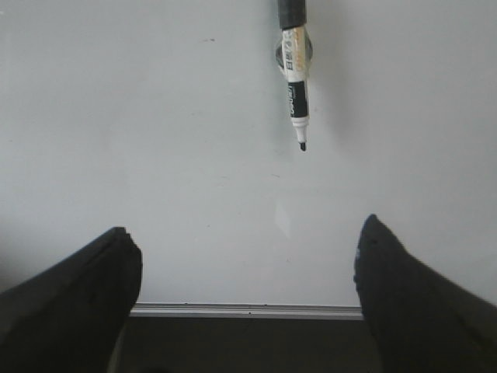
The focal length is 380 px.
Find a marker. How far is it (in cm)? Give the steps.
Position in the image: (292, 15)
Edge pixels: (285, 75), (307, 74)
Span in pixels = sqrt((307 - 285)^2 + (75 - 74)^2) = 22 px
Physical span ≈ 1.7 cm
Distance = focal length * physical span / span in pixels = 380 * 1.7 / 22 = 29.4 cm
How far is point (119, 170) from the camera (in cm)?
34.6
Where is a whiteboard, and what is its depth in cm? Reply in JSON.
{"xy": [145, 124], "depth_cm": 32.8}
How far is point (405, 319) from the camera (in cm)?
8.4
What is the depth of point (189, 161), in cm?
34.3
